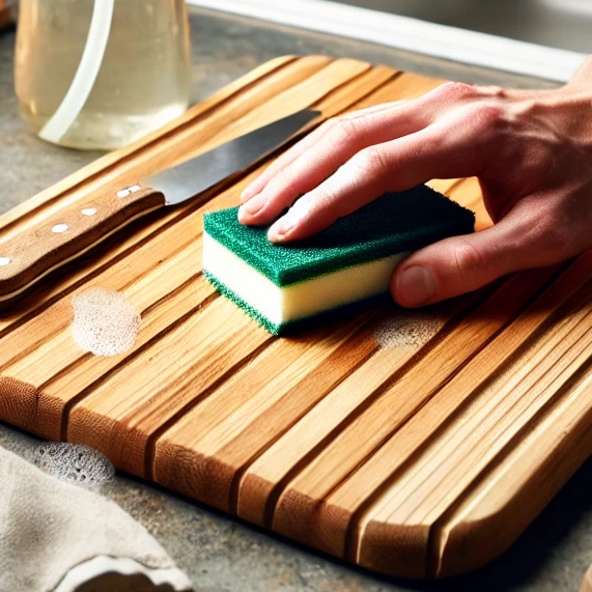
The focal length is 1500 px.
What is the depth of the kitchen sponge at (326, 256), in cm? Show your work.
Edges: (202, 262), (474, 229)
Actual size ≈ 14.3 cm
Apparent size = √((474 − 202)² + (262 − 229)²) = 274 px
Distance from the camera = focal length × actual size / apparent size = 1500 × 14.3 / 274 = 78.3 cm
